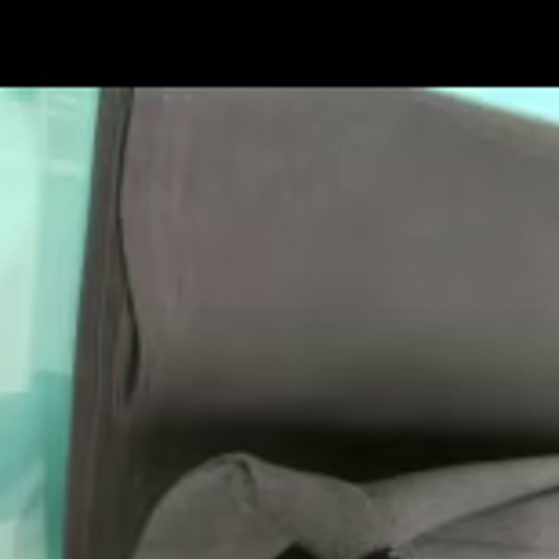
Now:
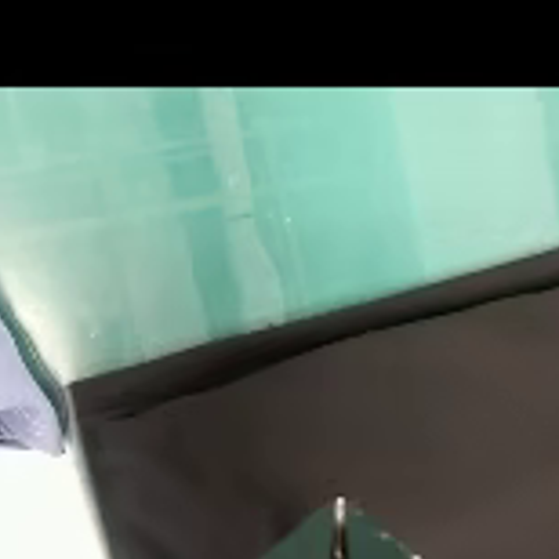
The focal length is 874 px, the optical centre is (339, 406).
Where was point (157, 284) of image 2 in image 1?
out of view
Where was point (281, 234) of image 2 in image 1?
out of view
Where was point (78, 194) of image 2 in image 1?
out of view
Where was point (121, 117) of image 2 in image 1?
out of view
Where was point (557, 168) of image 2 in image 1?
out of view
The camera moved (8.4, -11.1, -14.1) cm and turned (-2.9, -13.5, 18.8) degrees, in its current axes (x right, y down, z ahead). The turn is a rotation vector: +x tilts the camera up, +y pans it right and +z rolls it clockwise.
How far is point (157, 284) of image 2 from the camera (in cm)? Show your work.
Match in image 1: out of view, so can't triangulate
Depth by eye ~ 42.3 cm
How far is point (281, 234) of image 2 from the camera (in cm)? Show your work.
Match in image 1: out of view, so can't triangulate
Depth by eye ~ 43.9 cm
